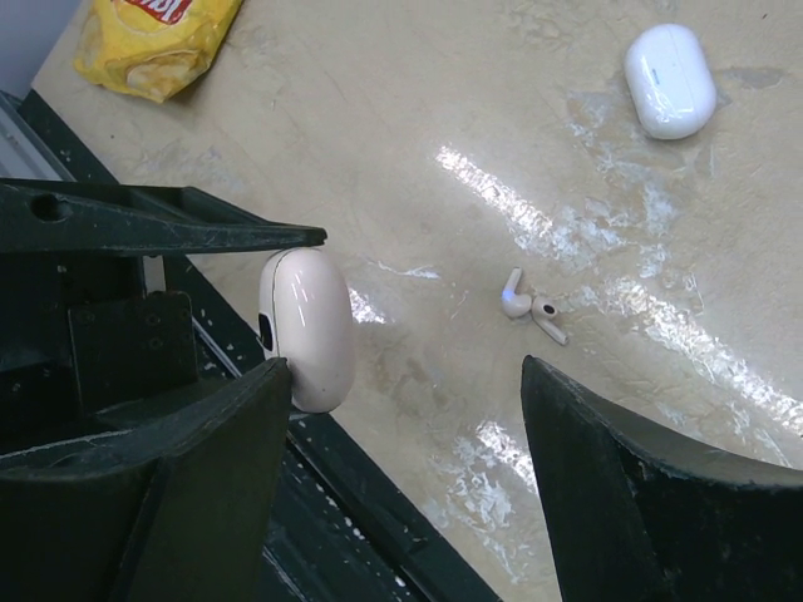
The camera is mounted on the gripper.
[request] side-to-side offset of the separate white oval pod @ 669,78 from fingertips
[reply] 14.5 cm to the right
[request] How far is the separate white oval pod @ 669,78 in front of your fingers, counting only the direction they point?
[reply] ~19.1 cm
